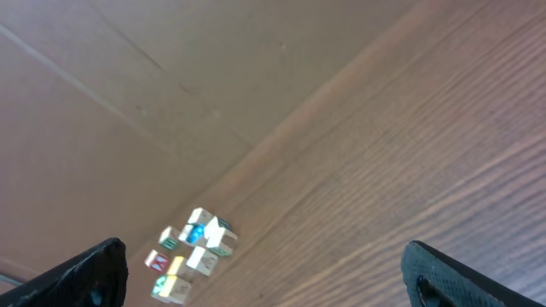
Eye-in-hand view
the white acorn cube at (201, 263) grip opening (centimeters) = 4.1
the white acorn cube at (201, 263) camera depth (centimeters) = 41.0
